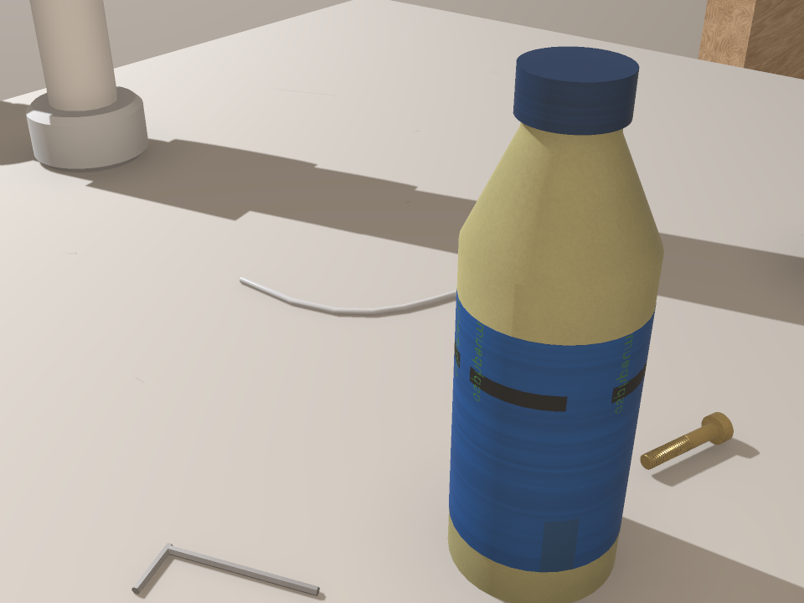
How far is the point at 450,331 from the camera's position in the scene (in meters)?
0.432

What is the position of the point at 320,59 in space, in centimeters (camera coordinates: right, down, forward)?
(-6.7, -19.8, 78.9)

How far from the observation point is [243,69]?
30.12 inches

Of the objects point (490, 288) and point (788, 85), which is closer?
point (490, 288)

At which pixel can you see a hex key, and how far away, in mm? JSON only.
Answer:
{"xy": [224, 566], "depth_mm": 307}

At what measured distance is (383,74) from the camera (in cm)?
75.5

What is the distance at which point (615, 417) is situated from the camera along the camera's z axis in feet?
0.868

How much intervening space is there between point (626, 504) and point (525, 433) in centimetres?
9.1

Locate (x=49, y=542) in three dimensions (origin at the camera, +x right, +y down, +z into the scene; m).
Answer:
(-0.117, 0.080, 0.319)

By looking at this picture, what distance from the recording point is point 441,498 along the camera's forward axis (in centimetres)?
33.7

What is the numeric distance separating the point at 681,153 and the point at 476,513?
39.5 centimetres

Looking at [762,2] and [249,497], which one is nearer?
[249,497]

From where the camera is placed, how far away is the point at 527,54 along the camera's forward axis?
0.243m

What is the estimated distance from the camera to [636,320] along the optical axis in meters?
0.251

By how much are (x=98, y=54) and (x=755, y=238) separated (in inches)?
15.31

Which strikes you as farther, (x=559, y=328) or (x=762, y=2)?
(x=762, y=2)

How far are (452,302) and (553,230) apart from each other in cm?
21.7

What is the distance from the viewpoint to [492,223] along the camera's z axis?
0.247 m
